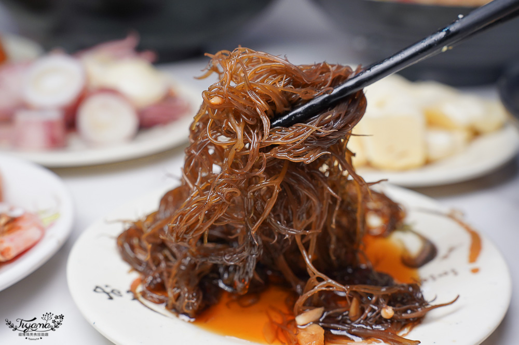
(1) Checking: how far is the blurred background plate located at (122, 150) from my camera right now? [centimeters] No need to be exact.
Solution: Close to 67 centimeters.
